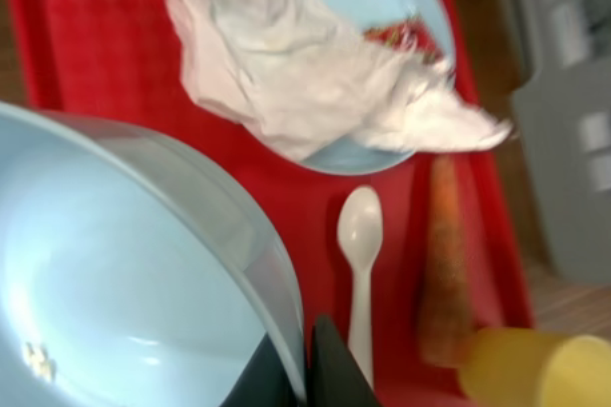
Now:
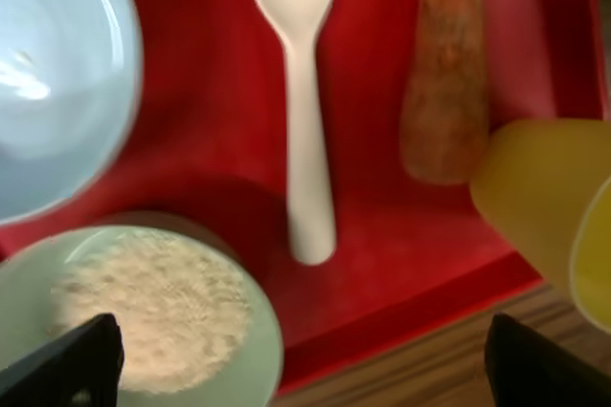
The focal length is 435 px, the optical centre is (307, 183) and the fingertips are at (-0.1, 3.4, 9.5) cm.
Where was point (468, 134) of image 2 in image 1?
[463, 335]
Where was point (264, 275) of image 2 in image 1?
out of view
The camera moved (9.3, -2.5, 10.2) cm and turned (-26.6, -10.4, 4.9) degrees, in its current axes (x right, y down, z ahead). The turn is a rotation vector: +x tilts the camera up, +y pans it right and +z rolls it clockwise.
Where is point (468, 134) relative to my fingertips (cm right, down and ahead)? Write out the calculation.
Match in image 1: (463, 335)
Lens distortion: small
Without the rotation = (463, 335) rotated by (26.6, 10.4, -4.9) degrees = (555, 113)
Parallax in x = 555 − 468 = 87 px
Pixels from centre = 555 − 307 = 248 px
Depth = (focal length × move right − pixels from centre × move ahead) ÷ parallax = (435 × 9.3 − 248 × 10.2) ÷ 87 = (4045.5 − 2529.6) ÷ 87 = 1515.9 ÷ 87 = 17.4 cm
Right of the camera = (x − centre x) × depth ÷ focal length = (468 − 307) × 17.4 ÷ 435 = 6.4 cm
Down from the camera = (y − centre y) × depth ÷ focal length = (134 − 183) × 17.4 ÷ 435 = -2.0 cm
From the fingertips = (right, down, depth) − fingertips = (6.4, -2.0, 17.4) − (-0.1, 3.4, 9.5) = (6.5, -5.4, 7.9) cm
Between the fingers? no
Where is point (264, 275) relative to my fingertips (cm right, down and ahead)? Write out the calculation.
Match in image 1: out of view, so can't triangulate
Depth by eye ≈ 21.7 cm
Right of the camera = (x − centre x) × depth ÷ focal length = (264 − 307) × 21.7 ÷ 435 = -2.1 cm
Down from the camera = (y − centre y) × depth ÷ focal length = (275 − 183) × 21.7 ÷ 435 = 4.6 cm
From the fingertips = (right, down, depth) − fingertips = (-2.1, 4.6, 21.7) − (-0.1, 3.4, 9.5) = (-2.0, 1.2, 12.2) cm
Between the fingers? no
